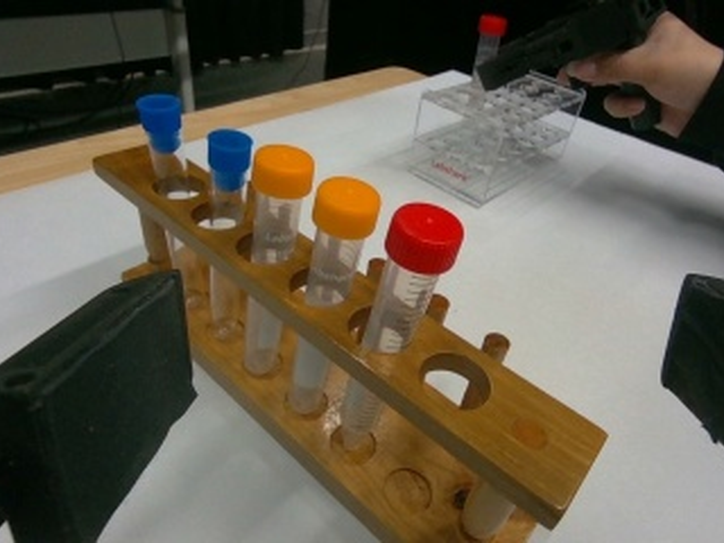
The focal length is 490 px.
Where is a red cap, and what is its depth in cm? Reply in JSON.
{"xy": [424, 234], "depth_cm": 13.4}
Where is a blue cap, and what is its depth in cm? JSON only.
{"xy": [229, 141], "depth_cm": 18.3}
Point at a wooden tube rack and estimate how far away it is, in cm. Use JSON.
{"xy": [512, 440], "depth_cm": 13.9}
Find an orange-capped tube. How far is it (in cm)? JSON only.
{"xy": [349, 197], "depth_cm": 15.4}
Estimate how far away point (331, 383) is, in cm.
23.3
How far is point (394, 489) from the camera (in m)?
0.198
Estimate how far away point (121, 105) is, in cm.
186.3
